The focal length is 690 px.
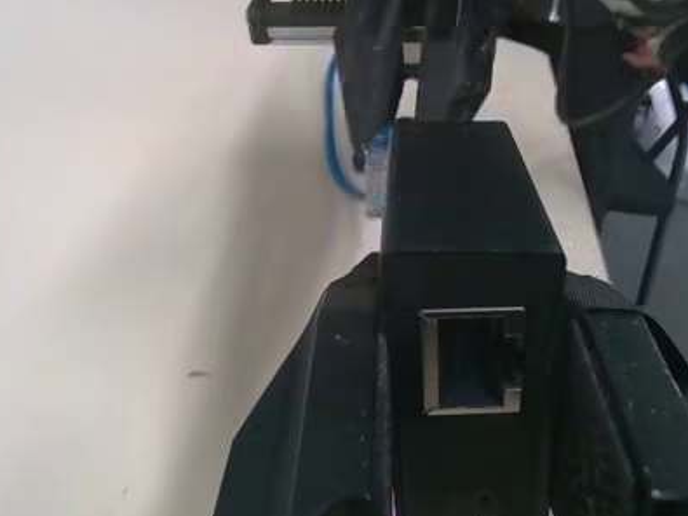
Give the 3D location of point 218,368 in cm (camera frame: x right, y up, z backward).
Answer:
(-4.1, -3.7, -23.4)

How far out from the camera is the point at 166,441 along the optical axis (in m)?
0.21

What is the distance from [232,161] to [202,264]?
0.08 meters

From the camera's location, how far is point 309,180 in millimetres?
334

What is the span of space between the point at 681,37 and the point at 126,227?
0.26 meters

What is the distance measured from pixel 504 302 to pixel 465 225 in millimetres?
10

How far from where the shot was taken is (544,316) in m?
0.07

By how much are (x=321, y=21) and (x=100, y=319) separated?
12.4 cm

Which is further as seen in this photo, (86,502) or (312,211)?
(312,211)

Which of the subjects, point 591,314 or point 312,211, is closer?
point 591,314

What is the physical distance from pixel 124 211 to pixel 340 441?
0.24m

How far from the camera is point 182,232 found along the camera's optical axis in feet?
0.92

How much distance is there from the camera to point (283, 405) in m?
0.07

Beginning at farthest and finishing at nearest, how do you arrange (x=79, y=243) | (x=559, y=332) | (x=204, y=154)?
(x=204, y=154) → (x=79, y=243) → (x=559, y=332)

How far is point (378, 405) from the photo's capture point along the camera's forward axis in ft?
0.21

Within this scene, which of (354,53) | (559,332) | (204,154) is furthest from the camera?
(204,154)

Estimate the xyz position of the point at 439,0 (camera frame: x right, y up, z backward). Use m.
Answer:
(0.027, 0.072, -0.187)

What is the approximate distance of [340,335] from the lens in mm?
75

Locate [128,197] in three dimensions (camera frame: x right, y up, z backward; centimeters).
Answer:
(-8.9, 2.5, -28.9)

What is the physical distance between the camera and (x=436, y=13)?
18.8 cm

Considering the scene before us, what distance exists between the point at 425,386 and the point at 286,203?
24.4 cm

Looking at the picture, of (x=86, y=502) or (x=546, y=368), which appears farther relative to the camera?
(x=86, y=502)

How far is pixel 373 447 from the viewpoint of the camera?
0.202 ft
